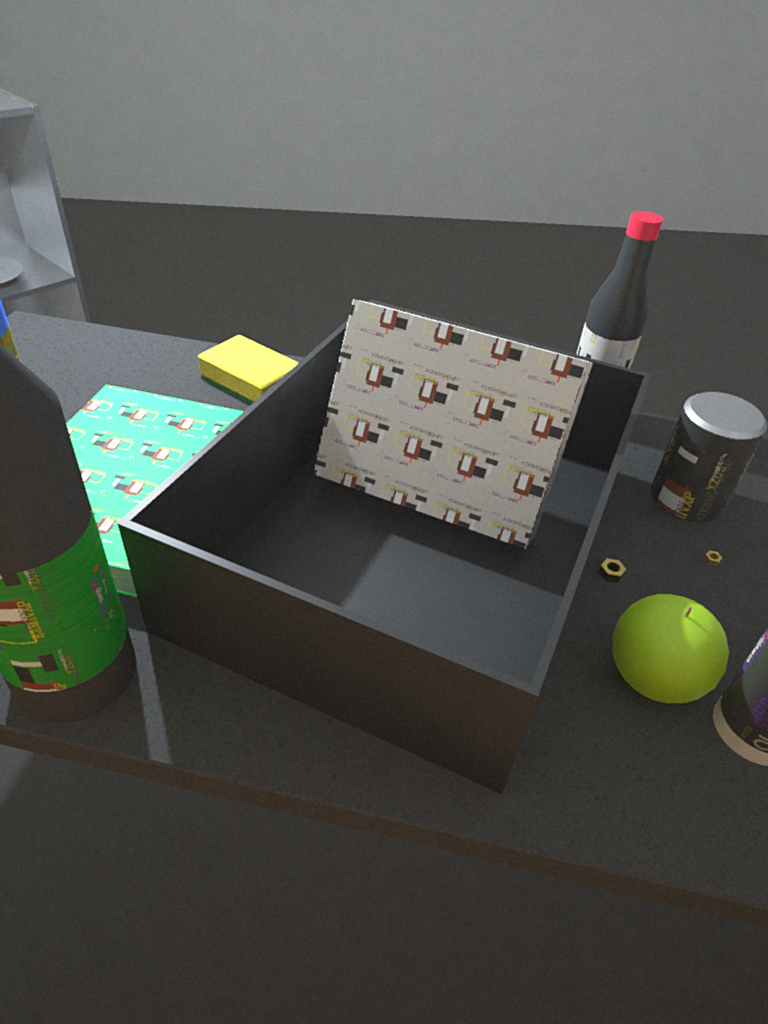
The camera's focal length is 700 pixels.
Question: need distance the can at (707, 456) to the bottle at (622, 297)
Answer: 18.5 centimeters or so.

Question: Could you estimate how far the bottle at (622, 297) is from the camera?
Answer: About 70.6 centimeters from the camera.

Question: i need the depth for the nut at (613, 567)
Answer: It's 64.1 centimeters away.

